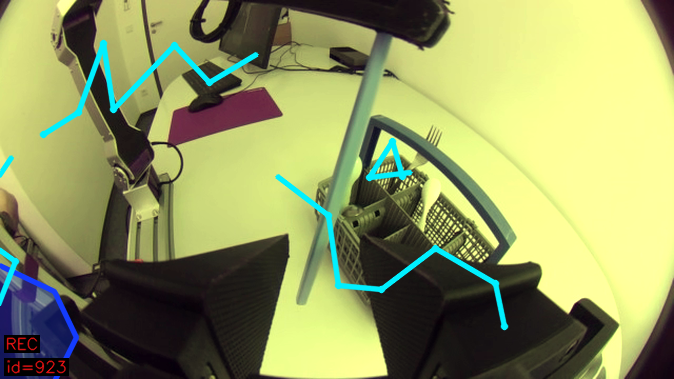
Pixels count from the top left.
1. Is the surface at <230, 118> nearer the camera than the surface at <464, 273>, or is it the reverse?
The surface at <464, 273>
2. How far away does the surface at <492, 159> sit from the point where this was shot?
About 22.8 inches
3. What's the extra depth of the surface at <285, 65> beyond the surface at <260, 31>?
About 9.9 inches
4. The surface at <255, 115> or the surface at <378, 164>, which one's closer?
The surface at <378, 164>
